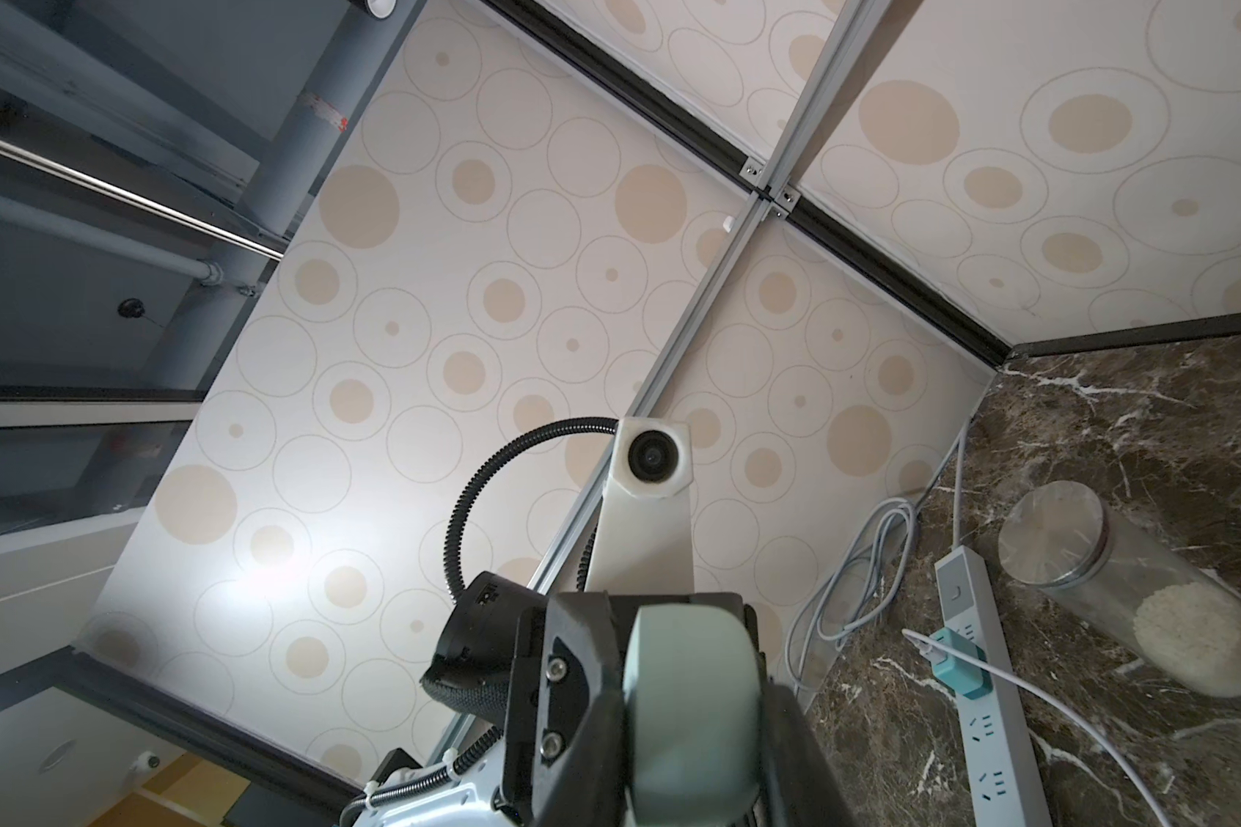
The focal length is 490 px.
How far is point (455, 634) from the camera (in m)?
0.248
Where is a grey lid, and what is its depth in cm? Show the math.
Position in the image: (1051, 532)
Edge pixels: (1049, 483), (1054, 584)
Size in pixels = √((1054 - 1049)² + (584 - 483)²) = 101 px
True size ≈ 6.4 cm
Depth = focal length · true size / size in pixels = 490 · 6.4 / 101 = 31.0 cm
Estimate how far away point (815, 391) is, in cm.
76.2
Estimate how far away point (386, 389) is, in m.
0.697
